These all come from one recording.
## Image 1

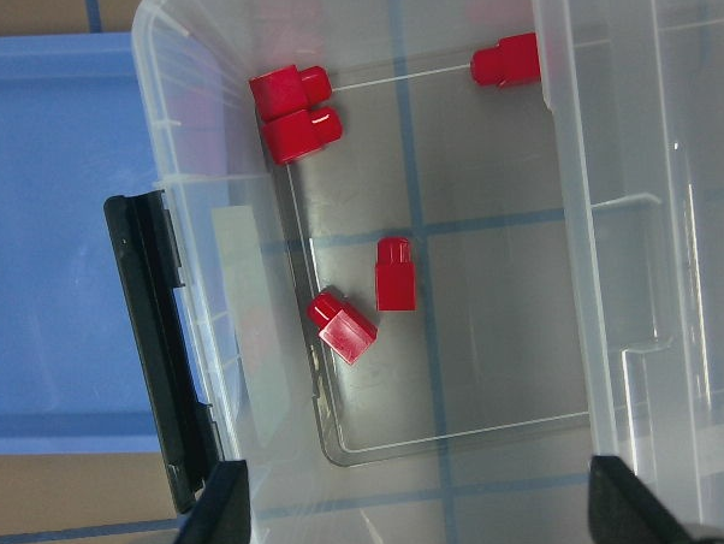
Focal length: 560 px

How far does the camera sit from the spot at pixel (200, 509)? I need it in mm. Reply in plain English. In camera coordinates, the spot at pixel (200, 509) has a depth of 121 mm.
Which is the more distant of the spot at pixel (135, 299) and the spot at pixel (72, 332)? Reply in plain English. As for the spot at pixel (135, 299) and the spot at pixel (72, 332), the farther away is the spot at pixel (72, 332).
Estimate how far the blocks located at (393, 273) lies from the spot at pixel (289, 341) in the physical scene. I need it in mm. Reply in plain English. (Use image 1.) distance from the spot at pixel (289, 341) to the blocks located at (393, 273) is roughly 97 mm
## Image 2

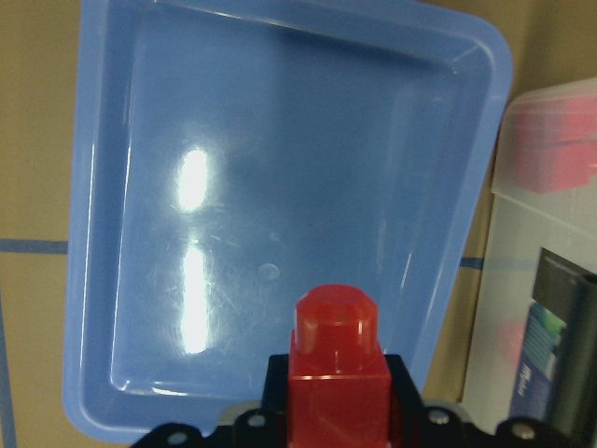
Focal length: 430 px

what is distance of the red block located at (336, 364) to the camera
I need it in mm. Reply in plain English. Seen from the camera, the red block located at (336, 364) lies at a depth of 138 mm.
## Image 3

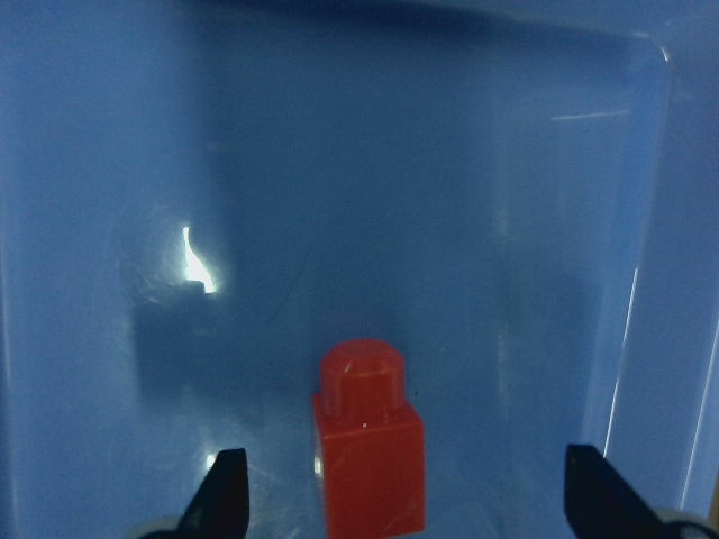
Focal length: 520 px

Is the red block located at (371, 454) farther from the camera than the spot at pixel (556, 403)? Nope.
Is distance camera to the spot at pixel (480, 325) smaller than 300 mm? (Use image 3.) Yep.
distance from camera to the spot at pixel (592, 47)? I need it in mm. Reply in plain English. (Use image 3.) The distance between the camera and the spot at pixel (592, 47) comes out to 175 mm.
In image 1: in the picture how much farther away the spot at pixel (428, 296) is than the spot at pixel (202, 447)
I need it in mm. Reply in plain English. The front-to-back separation from the spot at pixel (202, 447) back to the spot at pixel (428, 296) is 155 mm.
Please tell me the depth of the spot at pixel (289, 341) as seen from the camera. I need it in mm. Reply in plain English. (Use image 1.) Looking through the camera, the spot at pixel (289, 341) is about 434 mm away.
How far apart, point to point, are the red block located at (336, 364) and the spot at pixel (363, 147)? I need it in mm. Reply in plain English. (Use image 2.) The 3D distance between the red block located at (336, 364) and the spot at pixel (363, 147) comes to 206 mm.
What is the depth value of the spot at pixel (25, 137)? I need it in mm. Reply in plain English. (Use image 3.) The scene depth at the spot at pixel (25, 137) is 145 mm.
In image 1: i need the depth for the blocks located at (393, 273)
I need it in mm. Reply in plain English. The distance from the camera to the blocks located at (393, 273) is 434 mm.
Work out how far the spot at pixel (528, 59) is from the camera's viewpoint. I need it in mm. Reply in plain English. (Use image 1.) The range from the camera to the spot at pixel (528, 59) is 407 mm.
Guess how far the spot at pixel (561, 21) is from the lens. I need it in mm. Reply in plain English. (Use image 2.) The depth of the spot at pixel (561, 21) is 307 mm.
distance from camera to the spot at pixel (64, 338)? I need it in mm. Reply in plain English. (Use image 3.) The spot at pixel (64, 338) has a depth from the camera of 158 mm.
